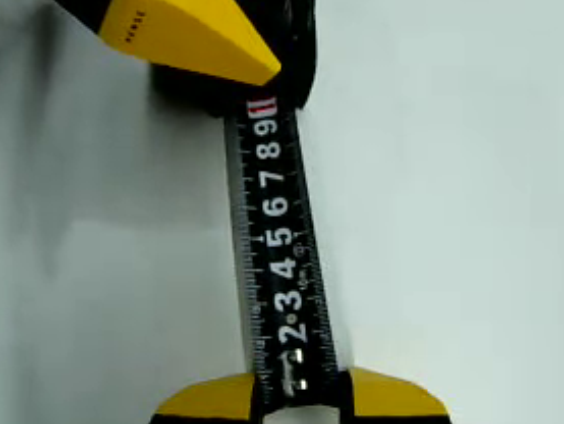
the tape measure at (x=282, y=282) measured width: 0.9 inches
